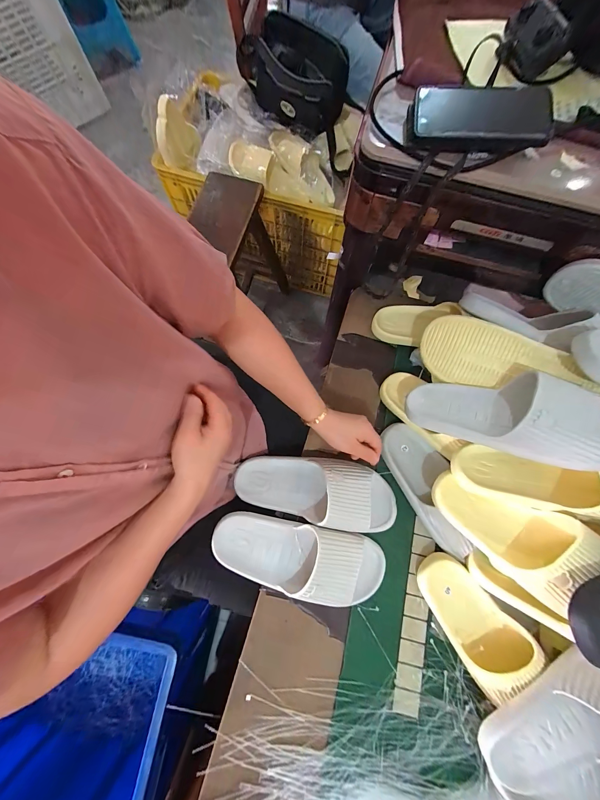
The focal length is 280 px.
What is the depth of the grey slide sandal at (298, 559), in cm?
42.7
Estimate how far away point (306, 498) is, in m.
0.432
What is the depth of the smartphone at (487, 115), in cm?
33.5
